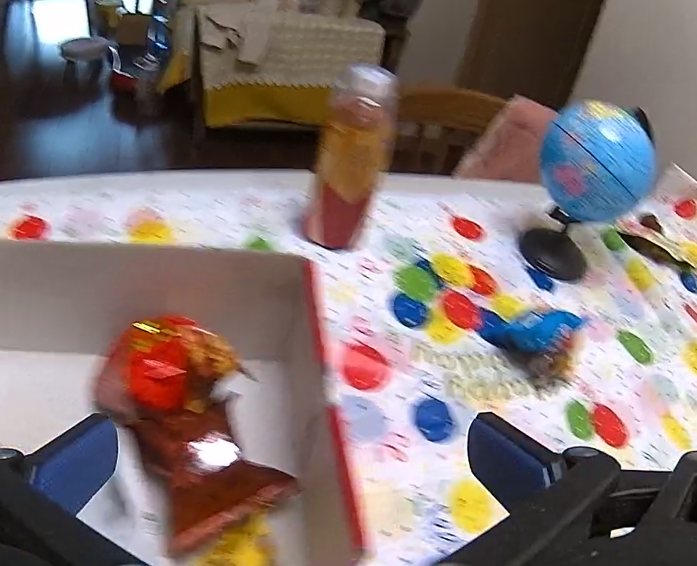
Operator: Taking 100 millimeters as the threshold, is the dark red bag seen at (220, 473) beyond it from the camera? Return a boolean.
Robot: True
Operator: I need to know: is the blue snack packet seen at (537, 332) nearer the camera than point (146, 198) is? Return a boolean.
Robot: True
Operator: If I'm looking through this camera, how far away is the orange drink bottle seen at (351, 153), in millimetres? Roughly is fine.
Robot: 498 millimeters
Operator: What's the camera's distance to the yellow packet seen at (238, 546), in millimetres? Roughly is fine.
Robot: 279 millimeters
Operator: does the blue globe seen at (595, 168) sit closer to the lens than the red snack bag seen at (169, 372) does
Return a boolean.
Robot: False
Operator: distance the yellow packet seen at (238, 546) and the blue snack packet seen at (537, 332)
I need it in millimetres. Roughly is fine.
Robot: 323 millimeters
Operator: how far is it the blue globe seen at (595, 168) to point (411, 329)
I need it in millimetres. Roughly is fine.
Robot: 259 millimeters
